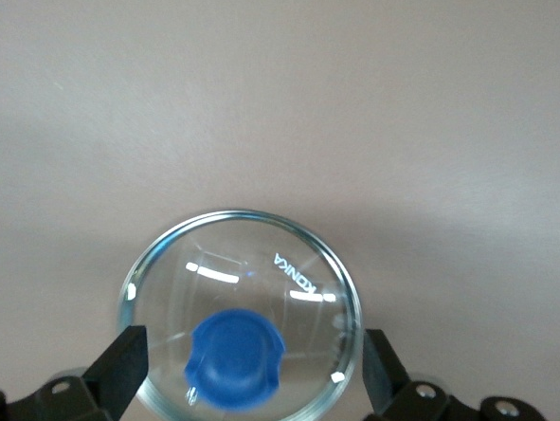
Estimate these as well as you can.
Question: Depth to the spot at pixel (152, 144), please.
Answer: 25.0 cm

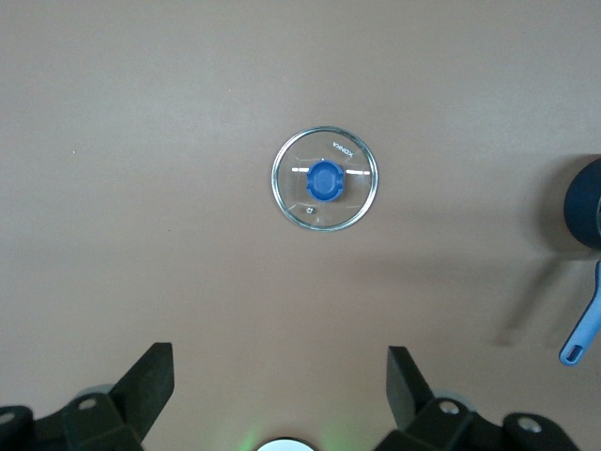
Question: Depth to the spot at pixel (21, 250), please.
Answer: 64.6 cm

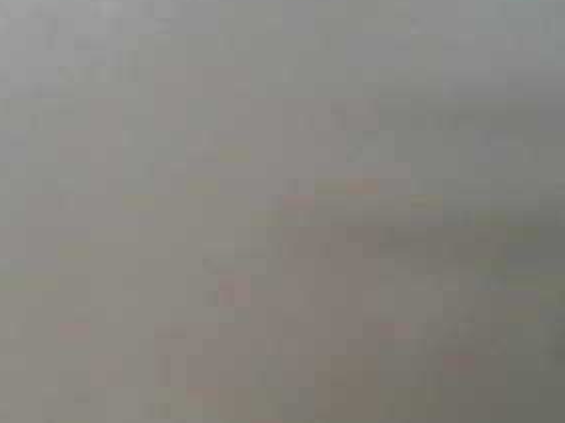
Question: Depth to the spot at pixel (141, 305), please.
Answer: 65.2 cm

